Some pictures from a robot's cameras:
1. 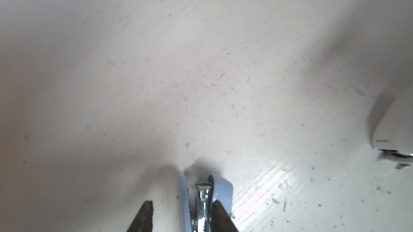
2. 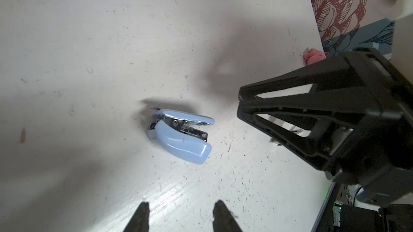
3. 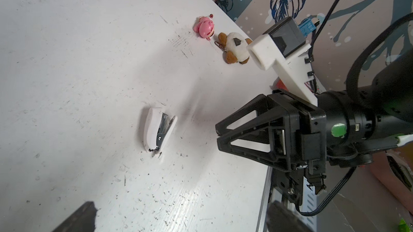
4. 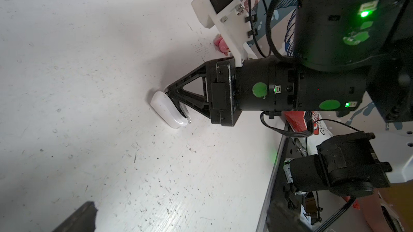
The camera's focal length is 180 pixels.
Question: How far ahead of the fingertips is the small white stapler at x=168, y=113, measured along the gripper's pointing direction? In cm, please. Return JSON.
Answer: {"result_cm": 16}

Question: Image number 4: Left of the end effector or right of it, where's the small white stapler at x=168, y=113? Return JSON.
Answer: {"result": "left"}

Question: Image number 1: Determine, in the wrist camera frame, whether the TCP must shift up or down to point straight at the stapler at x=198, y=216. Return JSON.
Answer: {"result": "down"}

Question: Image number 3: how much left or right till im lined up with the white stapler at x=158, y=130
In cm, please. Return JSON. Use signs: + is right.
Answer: {"right_cm": -3}

